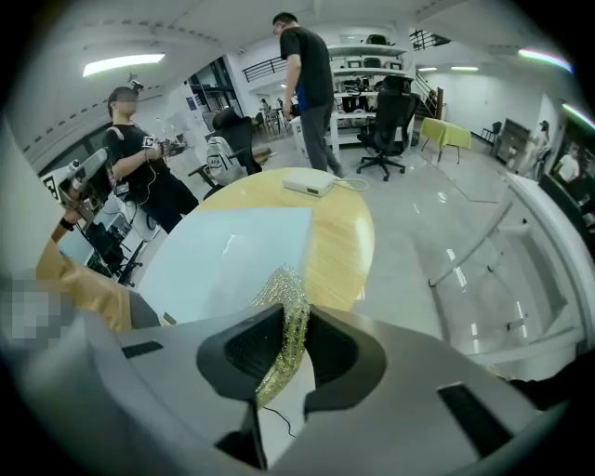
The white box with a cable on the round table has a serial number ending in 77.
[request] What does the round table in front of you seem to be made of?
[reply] The round table seems to be made of light-coloured wood.
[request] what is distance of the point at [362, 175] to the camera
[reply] roughly 1.729m
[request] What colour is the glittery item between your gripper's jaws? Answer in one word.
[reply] Gold
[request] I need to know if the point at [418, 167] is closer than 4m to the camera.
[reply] yep
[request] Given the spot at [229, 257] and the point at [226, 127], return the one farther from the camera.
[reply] the point at [226, 127]
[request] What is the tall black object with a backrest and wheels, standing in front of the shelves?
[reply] An office chair
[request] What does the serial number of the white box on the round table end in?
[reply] The serial number of the white box ends in 77.
